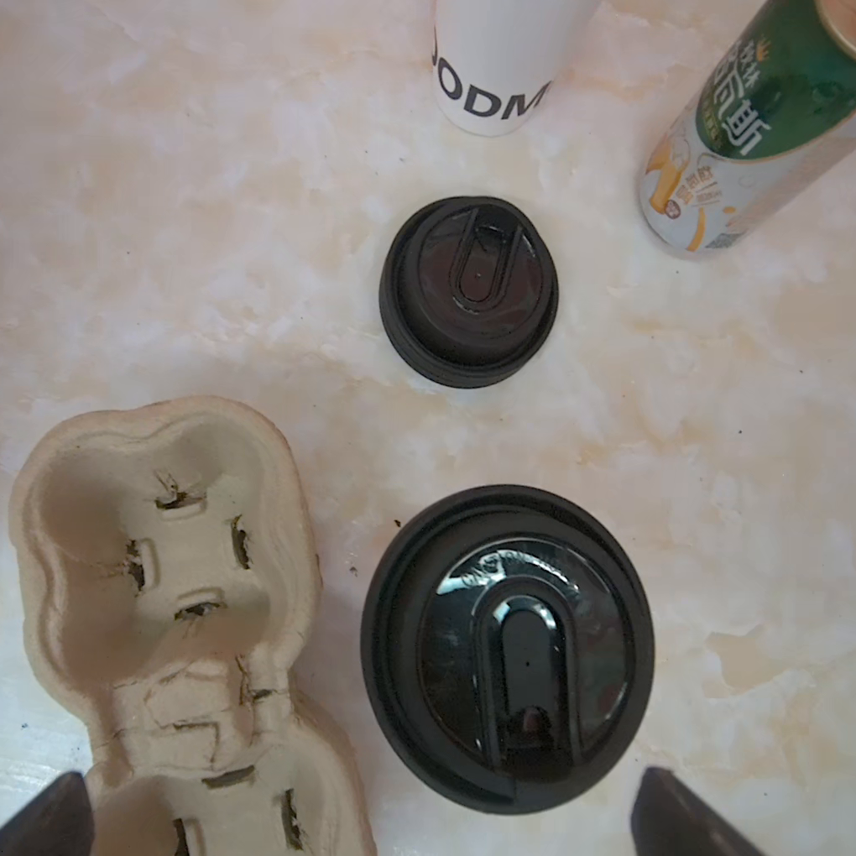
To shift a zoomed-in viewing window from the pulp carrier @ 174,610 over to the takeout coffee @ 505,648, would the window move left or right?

right

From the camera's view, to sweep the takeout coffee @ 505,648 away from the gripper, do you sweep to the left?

no

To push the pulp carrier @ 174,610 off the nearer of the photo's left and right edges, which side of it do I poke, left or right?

right

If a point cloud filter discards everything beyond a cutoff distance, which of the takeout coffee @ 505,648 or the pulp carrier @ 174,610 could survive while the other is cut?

the takeout coffee

